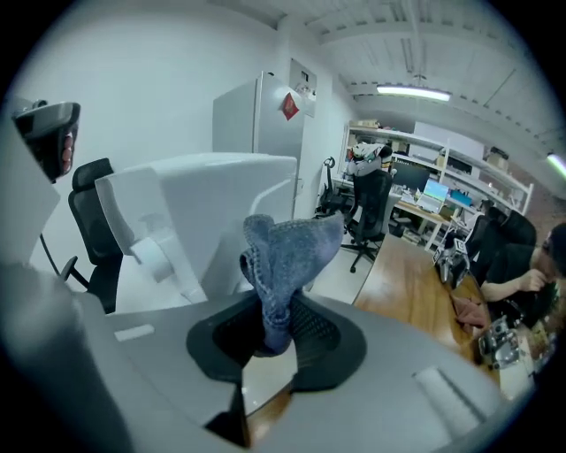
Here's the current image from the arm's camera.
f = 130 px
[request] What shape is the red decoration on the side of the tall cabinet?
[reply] It is roughly diamond-shaped.
[request] Please report the distance between the lens and the blue cloth at pixel [288, 252].
[reply] 0.09 m
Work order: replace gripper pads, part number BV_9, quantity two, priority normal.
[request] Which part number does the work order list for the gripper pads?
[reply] The work order lists part number BV_9.
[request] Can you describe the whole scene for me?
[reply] This is a wide, fisheye view of a bright workspace with white walls and a white ceiling. A gripper in the foreground holds a bunched piece of fabric, with a large white piece of equipment and a tall cabinet behind it. On the right are a long wooden table, office chairs, shelves, a laptop and a person at the edge of the view.
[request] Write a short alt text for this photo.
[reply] Fisheye view of a gripper holding up crumpled fabric in a cluttered workshop office.
[request] The blue cloth at pixel [288, 252] is how far from the spot at [332, 210]?
[reply] 2.14 m
